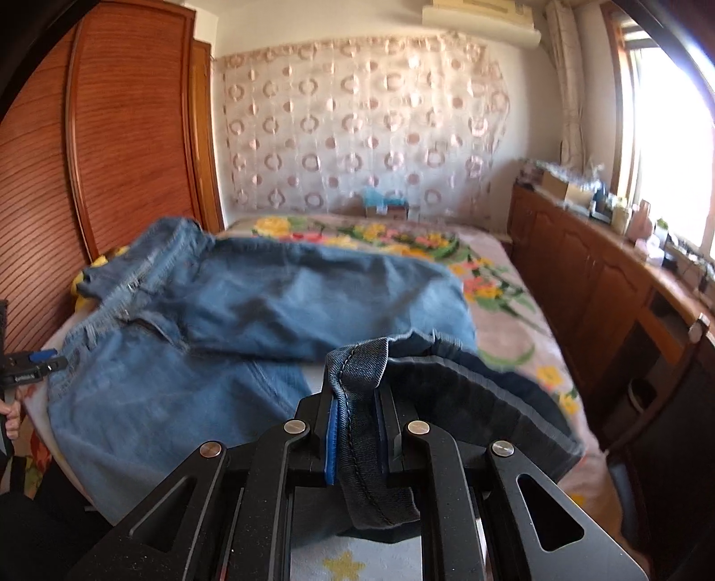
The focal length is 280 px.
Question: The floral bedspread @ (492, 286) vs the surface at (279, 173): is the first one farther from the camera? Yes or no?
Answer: no

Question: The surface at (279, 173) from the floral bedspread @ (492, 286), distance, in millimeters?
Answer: Around 1885 mm.

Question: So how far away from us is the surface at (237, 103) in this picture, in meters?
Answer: Close to 1.762 m.

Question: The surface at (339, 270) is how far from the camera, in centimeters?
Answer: Roughly 48.6 cm.

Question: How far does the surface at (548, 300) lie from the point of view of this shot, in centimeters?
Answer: The camera is 143.5 cm from the surface at (548, 300).

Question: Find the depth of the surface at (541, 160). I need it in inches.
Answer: Roughly 66.2 in from the viewpoint.

